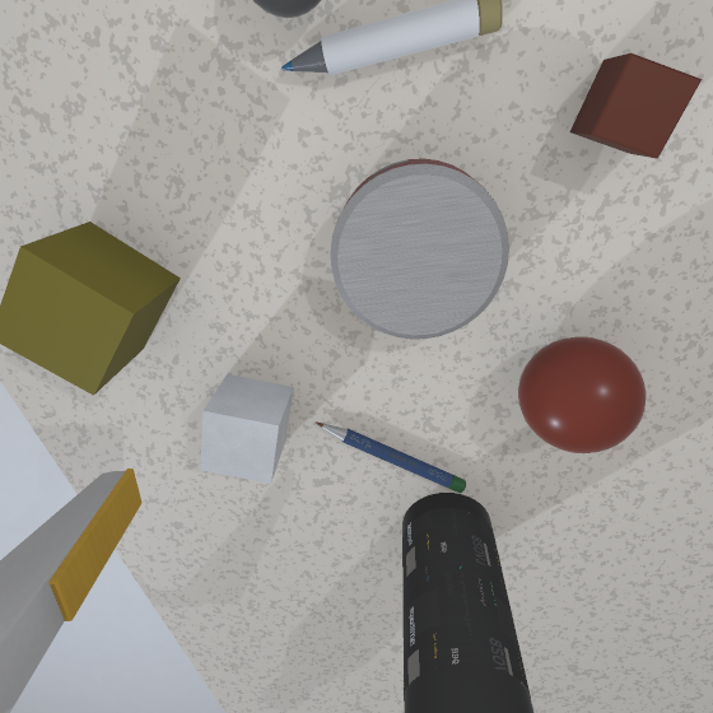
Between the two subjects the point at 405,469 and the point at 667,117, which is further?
the point at 405,469

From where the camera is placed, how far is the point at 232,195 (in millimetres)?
259

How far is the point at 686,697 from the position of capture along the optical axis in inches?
16.42

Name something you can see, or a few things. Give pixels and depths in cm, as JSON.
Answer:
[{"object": "pen", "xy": [396, 457], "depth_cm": 31.7}, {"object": "block", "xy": [246, 428], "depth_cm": 27.4}, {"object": "ball", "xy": [582, 395], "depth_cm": 23.3}, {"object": "can", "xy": [419, 250], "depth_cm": 22.9}, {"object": "marker", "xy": [400, 36], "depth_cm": 20.9}, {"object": "cube", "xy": [634, 105], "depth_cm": 20.0}]

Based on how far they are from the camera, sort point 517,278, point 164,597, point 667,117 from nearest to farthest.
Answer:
point 667,117 → point 517,278 → point 164,597

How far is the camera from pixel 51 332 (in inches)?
9.45

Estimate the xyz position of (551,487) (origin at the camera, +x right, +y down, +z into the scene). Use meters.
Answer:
(0.131, 0.087, 0.329)

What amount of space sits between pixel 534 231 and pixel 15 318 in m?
0.263

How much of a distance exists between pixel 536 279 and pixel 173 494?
287mm

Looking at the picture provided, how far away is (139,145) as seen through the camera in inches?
9.90

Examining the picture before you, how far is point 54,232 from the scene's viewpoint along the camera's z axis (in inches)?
10.85

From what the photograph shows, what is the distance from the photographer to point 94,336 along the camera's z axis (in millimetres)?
239

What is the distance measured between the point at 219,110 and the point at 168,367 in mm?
154

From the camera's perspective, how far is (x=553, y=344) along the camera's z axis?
0.258 metres

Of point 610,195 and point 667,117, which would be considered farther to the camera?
point 610,195

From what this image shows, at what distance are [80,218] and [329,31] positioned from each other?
16.4 cm

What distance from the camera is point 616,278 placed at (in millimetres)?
263

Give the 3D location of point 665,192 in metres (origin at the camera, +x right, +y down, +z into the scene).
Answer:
(0.153, -0.081, 0.242)
